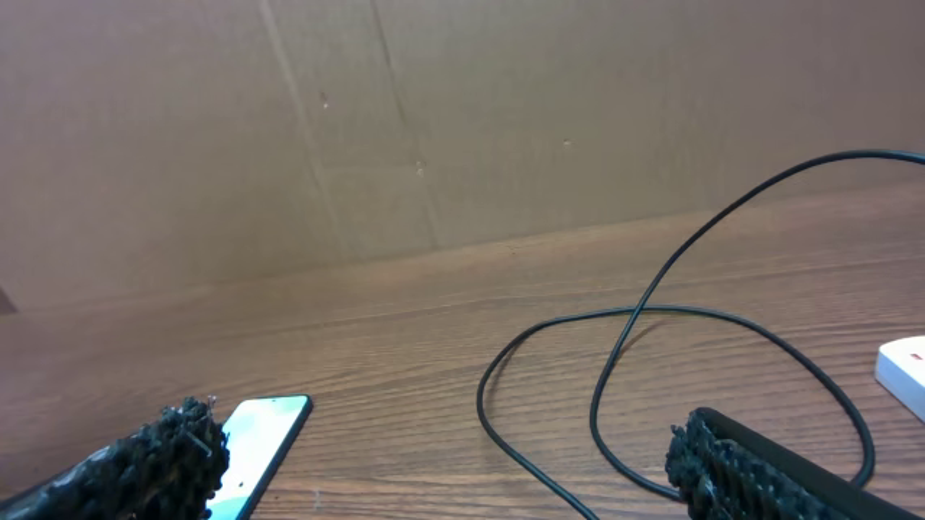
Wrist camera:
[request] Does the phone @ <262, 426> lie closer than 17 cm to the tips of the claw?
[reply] Nope.
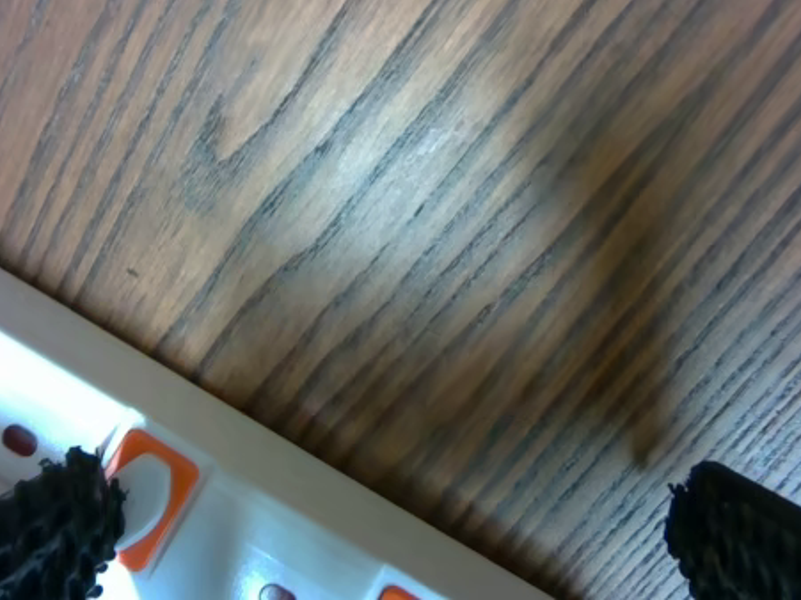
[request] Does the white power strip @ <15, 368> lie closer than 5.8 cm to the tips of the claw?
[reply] Nope.
